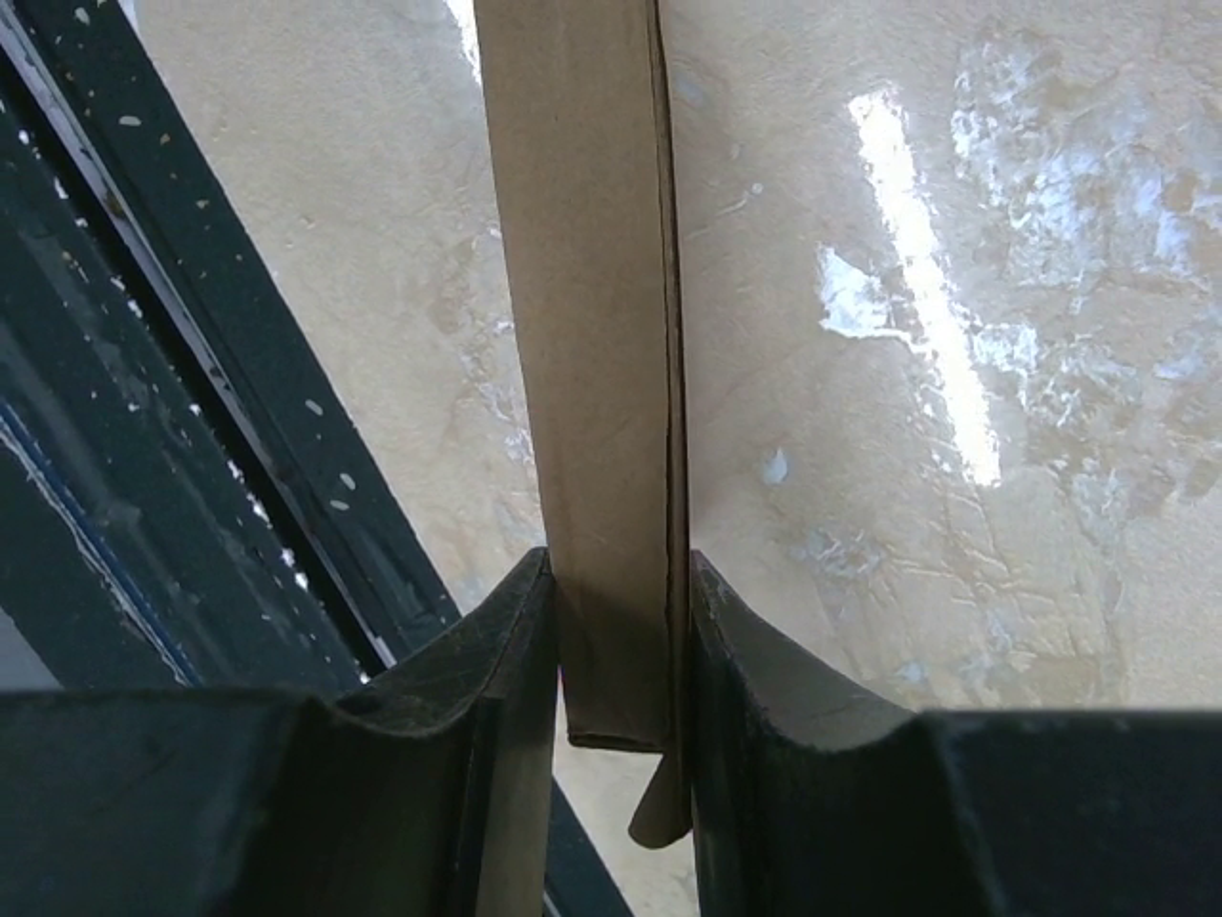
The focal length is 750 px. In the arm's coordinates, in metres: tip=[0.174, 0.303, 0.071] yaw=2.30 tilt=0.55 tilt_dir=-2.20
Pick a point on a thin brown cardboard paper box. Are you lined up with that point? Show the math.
Thin brown cardboard paper box: at (575, 81)
Going straight down, the gripper lands at: (619, 560)
Offset right in the image ~ -0.003 m
Offset up in the image ~ 0.083 m
Image right, in the arm's axes = (cos(yaw), sin(yaw)) = (cos(2.30), sin(2.30)) = (-0.666, 0.746)
Image up, in the arm's axes = (-sin(yaw), cos(yaw)) = (-0.746, -0.666)
Move = offset right * image right + offset up * image up = -0.003 * (-0.666, 0.746) + 0.083 * (-0.746, -0.666) = (-0.060, -0.058) m
New position = tip + move = (0.174, 0.303) + (-0.060, -0.058) = (0.114, 0.245) m
Distance to move = sqrt((-0.060)**2 + (-0.058)**2) = 0.083 m
Lined up (within 0.02 m)? 0.083 >= 0.02, so no
